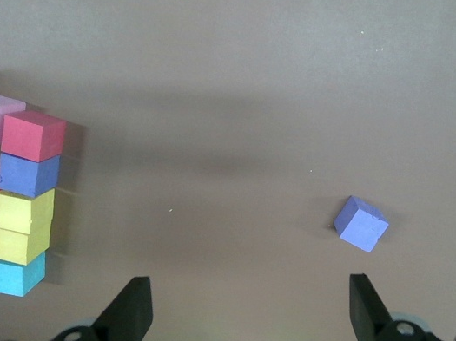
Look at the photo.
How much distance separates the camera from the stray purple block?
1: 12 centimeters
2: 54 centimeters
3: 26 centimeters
2
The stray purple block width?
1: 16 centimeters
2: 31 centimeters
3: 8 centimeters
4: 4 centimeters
3
